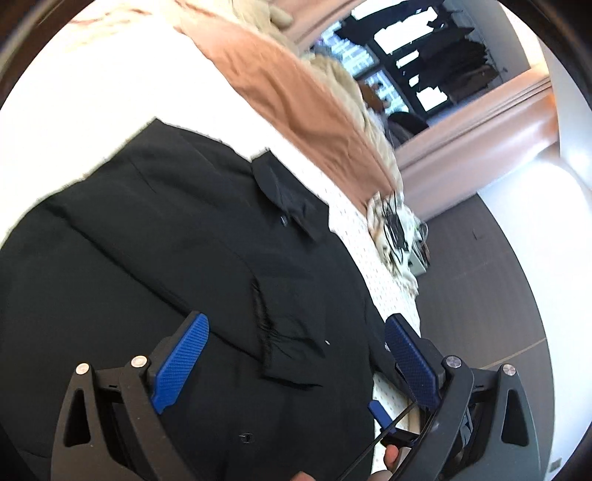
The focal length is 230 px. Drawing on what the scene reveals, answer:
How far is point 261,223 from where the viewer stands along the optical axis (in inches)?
11.58

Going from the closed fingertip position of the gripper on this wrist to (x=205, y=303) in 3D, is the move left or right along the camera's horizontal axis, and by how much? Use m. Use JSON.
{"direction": "left", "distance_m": 0.081}

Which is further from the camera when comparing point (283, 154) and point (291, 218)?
point (283, 154)

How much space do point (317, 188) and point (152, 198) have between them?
399 mm

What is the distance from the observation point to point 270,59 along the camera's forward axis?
425mm

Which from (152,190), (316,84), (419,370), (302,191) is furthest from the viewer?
(316,84)

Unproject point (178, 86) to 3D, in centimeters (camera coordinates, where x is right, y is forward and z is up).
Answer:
(-21.7, 30.1, 30.7)

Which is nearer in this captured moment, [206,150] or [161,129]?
[161,129]

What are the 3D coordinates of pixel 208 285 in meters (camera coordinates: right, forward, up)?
(-0.082, 0.204, -0.033)

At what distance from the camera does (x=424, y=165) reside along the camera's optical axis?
1.268 meters

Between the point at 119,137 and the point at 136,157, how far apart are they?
0.066 metres

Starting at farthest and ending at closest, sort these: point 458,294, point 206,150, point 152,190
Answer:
point 458,294 > point 206,150 > point 152,190

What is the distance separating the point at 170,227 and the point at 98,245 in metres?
0.072

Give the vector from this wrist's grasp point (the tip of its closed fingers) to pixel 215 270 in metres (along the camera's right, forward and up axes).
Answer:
(-0.077, 0.084, 0.015)

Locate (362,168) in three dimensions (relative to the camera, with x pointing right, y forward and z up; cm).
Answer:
(22.2, 67.8, 26.7)

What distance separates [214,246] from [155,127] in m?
0.181

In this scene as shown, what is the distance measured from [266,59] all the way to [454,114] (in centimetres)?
128.7

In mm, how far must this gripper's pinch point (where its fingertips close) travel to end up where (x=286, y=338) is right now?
127

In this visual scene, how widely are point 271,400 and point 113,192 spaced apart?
0.255m

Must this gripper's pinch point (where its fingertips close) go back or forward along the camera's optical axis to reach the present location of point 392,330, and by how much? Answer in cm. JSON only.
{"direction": "back", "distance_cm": 3.2}

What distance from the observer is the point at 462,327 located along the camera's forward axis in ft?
3.701

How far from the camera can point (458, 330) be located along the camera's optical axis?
44.77 inches

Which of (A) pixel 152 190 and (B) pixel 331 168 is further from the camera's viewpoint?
(B) pixel 331 168

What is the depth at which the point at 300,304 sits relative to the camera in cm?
27.6

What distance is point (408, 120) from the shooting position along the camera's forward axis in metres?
1.421

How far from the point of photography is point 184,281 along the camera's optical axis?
188mm

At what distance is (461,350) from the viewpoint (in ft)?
3.458
